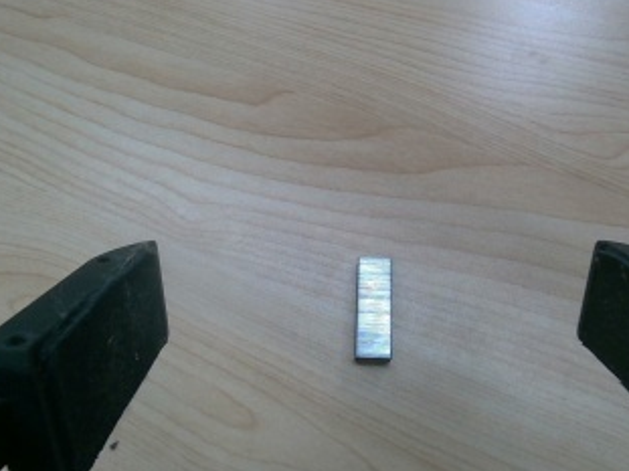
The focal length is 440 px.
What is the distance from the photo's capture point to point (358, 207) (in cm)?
17.7

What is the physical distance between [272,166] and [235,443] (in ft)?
0.350

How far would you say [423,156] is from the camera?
0.605ft

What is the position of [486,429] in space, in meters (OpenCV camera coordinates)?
(0.057, 0.064, 0.142)

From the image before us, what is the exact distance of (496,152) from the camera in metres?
0.183

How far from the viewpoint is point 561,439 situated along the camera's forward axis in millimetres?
139

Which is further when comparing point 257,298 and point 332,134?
point 332,134

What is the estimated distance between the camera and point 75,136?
0.201 m

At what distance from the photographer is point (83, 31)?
227mm

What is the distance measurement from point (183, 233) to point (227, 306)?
0.118 feet

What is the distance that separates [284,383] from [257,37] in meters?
0.163

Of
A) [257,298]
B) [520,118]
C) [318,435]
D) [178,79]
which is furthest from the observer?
[178,79]

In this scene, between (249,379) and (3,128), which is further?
(3,128)

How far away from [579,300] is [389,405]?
0.080m

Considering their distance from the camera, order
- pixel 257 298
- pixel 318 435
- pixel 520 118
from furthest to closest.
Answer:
pixel 520 118 → pixel 257 298 → pixel 318 435

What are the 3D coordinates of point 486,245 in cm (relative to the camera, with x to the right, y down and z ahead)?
(6.7, 0.4, 16.7)

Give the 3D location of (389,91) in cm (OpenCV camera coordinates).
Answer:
(3.4, -6.5, 19.9)

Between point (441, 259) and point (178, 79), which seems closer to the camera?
point (441, 259)

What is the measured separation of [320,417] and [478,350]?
60 millimetres

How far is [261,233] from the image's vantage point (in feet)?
0.576

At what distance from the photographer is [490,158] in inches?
7.18

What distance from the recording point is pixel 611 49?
0.663ft

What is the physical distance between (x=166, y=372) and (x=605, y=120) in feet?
0.682
